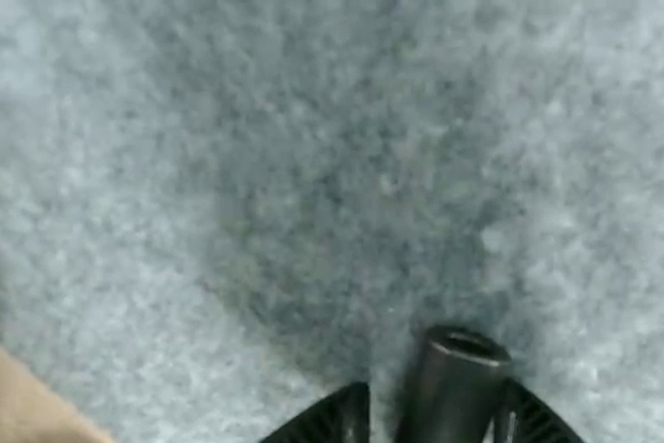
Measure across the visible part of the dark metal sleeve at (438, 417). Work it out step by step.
Actual size ≈ 1.8 cm
Opposite edges: (402, 404), (485, 435)
Size in pixels = sqrt((485 - 402)^2 + (435 - 404)^2) = 89 px
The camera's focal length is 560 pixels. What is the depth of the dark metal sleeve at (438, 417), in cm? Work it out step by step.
Depth = focal length * actual size / size in pixels = 560 * 1.8 / 89 = 11.3 cm
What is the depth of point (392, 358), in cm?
11.9
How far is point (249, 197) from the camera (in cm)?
11.3
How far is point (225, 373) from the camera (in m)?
0.123
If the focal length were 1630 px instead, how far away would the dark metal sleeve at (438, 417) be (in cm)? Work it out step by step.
Depth = focal length * actual size / size in pixels = 1630 * 1.8 / 89 = 33.0 cm
